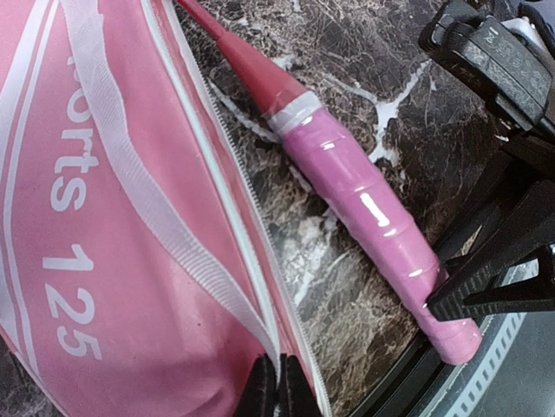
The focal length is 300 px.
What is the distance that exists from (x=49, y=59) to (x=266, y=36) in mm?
111

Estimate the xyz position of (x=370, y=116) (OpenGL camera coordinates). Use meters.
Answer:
(0.056, 0.051, -0.154)

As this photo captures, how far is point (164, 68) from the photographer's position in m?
0.114

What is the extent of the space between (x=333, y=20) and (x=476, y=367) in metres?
0.270

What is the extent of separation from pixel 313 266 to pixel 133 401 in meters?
0.103

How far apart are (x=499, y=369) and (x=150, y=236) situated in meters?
0.293

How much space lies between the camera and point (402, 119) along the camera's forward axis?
162 millimetres

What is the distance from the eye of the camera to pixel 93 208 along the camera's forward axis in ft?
0.347

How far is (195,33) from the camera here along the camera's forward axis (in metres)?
0.127

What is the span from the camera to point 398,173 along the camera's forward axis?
0.157 meters

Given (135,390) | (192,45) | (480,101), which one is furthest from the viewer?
(480,101)

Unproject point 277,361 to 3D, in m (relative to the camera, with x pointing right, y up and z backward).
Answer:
(0.002, -0.046, -0.082)

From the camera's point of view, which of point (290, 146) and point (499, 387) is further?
point (499, 387)

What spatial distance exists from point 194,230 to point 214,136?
0.039 m

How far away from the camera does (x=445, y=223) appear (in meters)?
0.167

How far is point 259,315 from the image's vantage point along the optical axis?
0.343 ft

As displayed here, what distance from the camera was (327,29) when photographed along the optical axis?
0.151 metres

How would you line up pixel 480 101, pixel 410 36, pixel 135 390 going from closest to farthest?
pixel 135 390
pixel 410 36
pixel 480 101

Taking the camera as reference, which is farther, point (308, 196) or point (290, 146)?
point (308, 196)

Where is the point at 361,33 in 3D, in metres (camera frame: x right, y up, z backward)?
(0.057, 0.110, -0.158)

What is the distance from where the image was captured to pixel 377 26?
0.164 meters

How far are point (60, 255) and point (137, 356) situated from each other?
0.052 m

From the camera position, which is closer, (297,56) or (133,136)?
(133,136)
